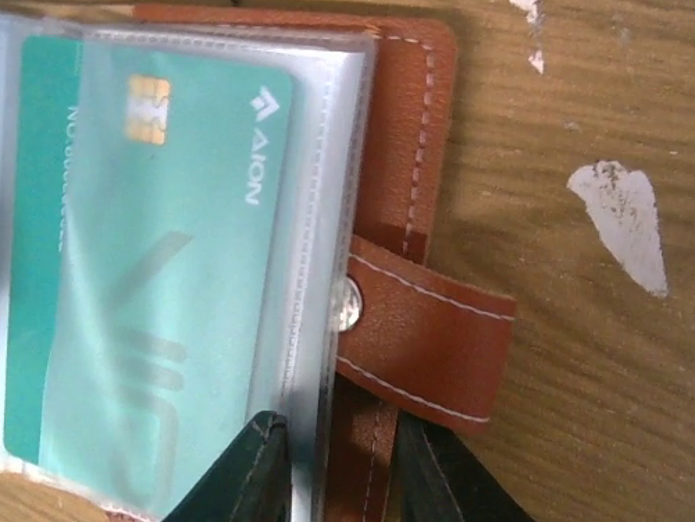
Could you tell me the side and height adjustment to line the gripper up with the teal card at pixel <150, 155>? left: 33 millimeters, up: 46 millimeters
In gripper-forward terms, how far away is the teal card at pixel <150, 155> from the tips? 18 millimeters
